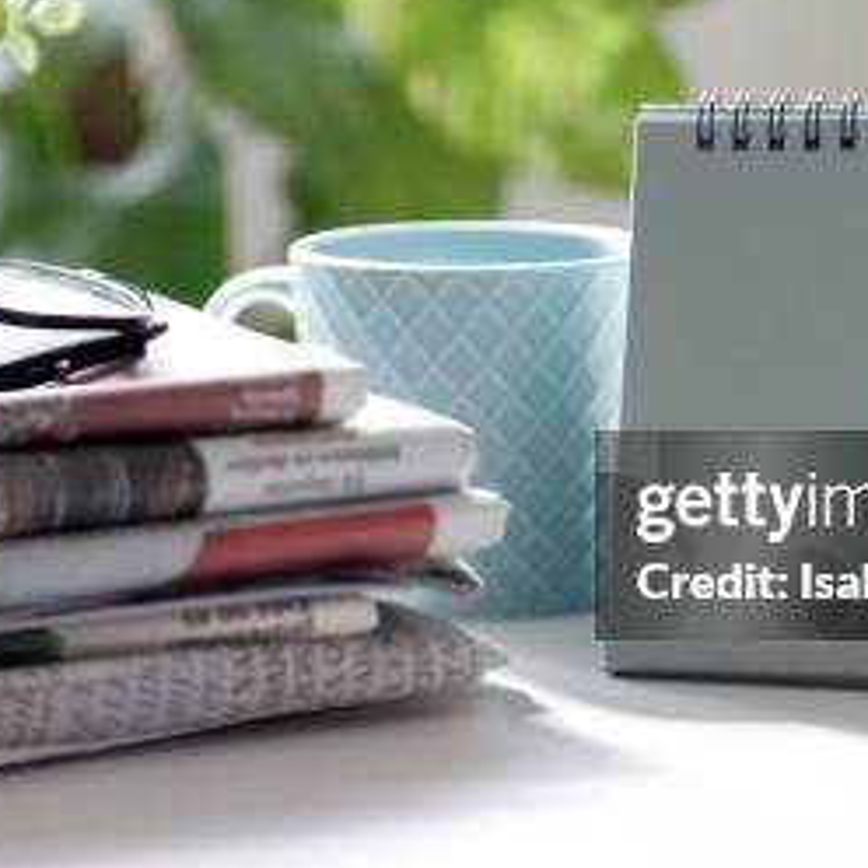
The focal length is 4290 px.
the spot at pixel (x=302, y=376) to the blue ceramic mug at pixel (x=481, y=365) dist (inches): 4.5
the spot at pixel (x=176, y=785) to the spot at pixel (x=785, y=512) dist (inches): 6.7
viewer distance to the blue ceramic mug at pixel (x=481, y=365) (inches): 43.4
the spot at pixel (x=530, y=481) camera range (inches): 43.7
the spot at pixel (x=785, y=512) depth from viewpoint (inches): 41.2
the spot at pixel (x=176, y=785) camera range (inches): 38.4
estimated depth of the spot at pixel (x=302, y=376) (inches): 39.2
